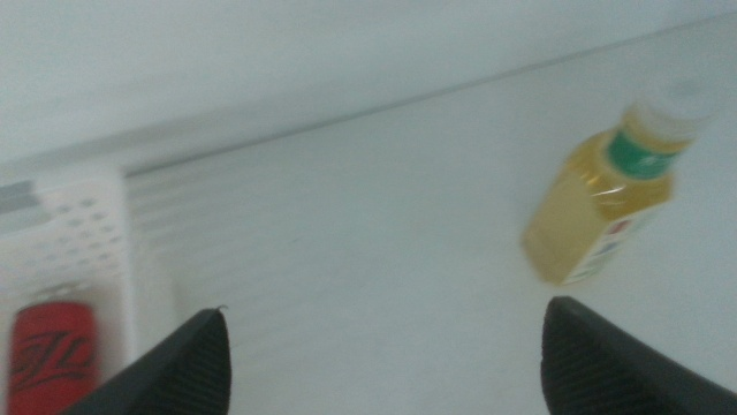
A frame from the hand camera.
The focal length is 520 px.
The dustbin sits 309 mm from the gripper's fingertips.
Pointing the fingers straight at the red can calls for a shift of 209 mm left and 145 mm down.
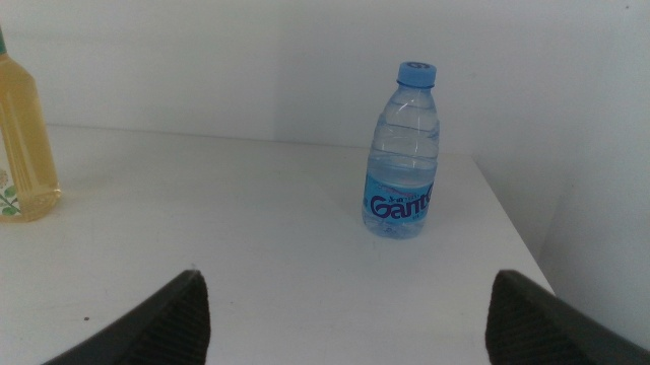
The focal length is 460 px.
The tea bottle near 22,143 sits 386 mm from the gripper's fingertips.
